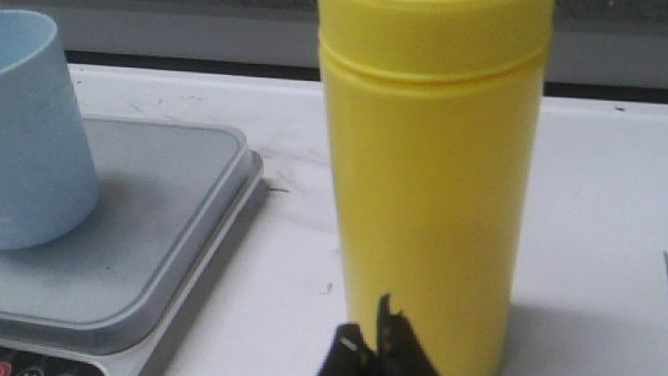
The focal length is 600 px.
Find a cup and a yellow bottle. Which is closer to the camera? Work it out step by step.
Cup: pixel (36, 176), depth ≈ 24.4 cm
Yellow bottle: pixel (436, 7), depth ≈ 13.8 cm
Depths: 13.8 < 24.4
Closer: yellow bottle
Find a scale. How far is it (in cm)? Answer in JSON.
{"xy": [74, 311], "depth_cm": 23.9}
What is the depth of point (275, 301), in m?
0.284
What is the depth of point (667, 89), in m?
0.401
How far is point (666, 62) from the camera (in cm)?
38.9
